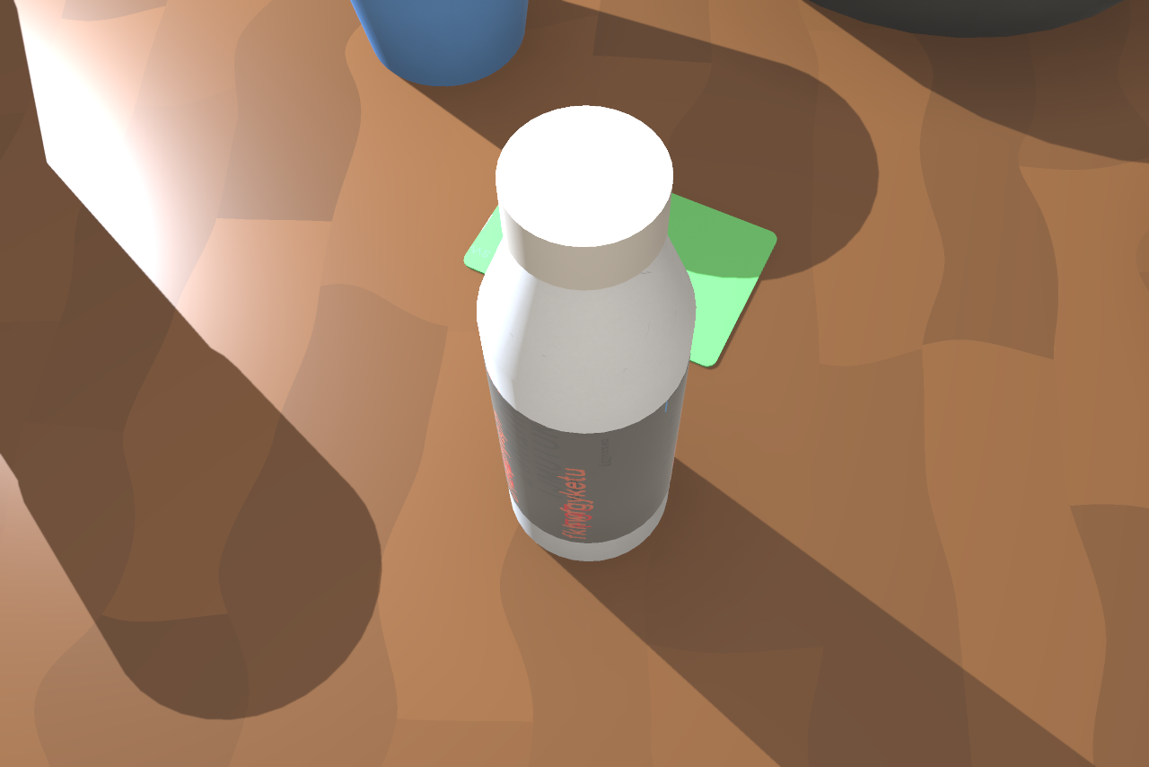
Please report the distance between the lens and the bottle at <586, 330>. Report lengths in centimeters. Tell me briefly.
Estimated at 19.6cm.
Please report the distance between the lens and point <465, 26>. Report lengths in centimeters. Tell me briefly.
Estimated at 34.6cm.
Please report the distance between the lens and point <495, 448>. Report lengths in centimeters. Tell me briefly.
Estimated at 31.0cm.
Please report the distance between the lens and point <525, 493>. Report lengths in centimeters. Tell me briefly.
Estimated at 26.6cm.
